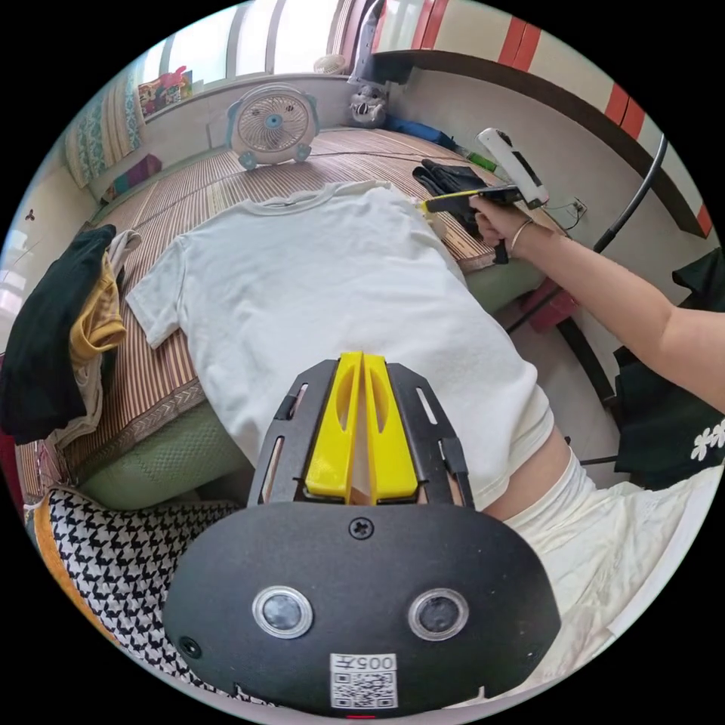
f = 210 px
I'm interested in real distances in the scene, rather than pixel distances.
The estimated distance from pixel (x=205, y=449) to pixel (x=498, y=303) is 27.8 inches.
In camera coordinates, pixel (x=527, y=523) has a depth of 7.7 inches.
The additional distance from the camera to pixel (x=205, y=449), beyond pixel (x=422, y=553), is 8.2 inches.
